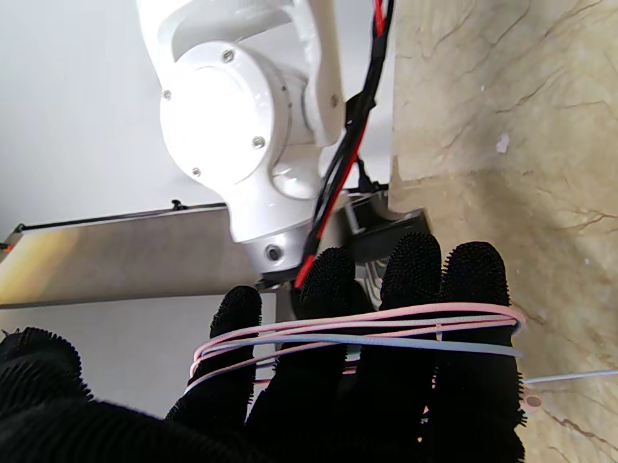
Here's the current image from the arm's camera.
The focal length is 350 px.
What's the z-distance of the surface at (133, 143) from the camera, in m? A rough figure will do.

1.59 metres

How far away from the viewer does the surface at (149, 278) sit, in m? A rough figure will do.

0.88 metres

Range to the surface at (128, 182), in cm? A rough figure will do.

171 centimetres

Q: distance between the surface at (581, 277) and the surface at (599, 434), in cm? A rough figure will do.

12 centimetres

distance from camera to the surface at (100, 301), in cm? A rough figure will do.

82 centimetres

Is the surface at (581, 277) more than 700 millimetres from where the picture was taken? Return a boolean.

False

